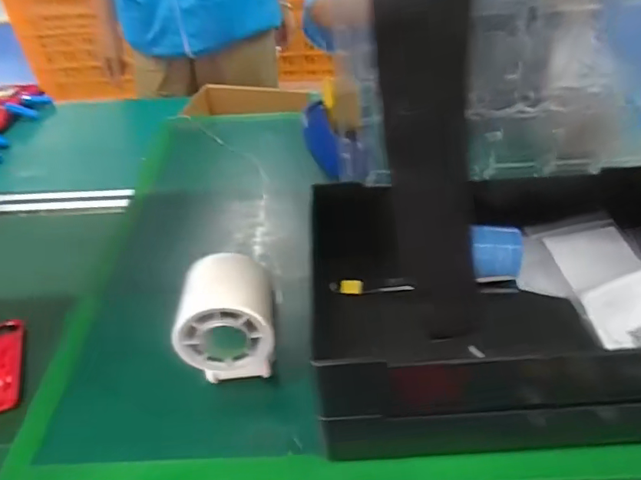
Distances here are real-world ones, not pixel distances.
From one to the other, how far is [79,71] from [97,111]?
0.828m

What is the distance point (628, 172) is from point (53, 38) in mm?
1709

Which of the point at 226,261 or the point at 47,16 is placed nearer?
the point at 226,261

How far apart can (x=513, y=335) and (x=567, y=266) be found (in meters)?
0.064

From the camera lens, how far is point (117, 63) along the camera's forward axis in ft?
4.129

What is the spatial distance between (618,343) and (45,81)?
5.858 feet

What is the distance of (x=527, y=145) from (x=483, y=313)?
12.3 centimetres

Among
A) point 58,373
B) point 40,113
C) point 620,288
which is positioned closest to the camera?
point 620,288

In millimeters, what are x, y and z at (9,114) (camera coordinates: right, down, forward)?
(-534, -216, 902)

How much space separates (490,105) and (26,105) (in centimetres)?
89.4

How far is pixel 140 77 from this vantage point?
129.3 cm

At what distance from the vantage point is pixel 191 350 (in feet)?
1.110

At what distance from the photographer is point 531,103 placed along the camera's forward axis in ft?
1.090

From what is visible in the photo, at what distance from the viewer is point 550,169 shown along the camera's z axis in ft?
1.250

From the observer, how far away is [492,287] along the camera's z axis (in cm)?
36.5

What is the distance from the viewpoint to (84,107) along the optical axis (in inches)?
38.45

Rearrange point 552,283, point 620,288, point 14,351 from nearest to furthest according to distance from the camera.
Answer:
point 620,288
point 552,283
point 14,351

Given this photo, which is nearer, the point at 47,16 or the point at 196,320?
the point at 196,320

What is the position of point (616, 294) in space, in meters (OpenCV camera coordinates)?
(0.185, 0.034, 0.317)

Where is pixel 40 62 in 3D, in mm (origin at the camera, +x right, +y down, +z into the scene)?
(-860, -546, 1611)

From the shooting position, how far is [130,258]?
0.493 metres

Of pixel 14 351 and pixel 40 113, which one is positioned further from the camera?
pixel 40 113

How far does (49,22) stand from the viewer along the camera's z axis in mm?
1586
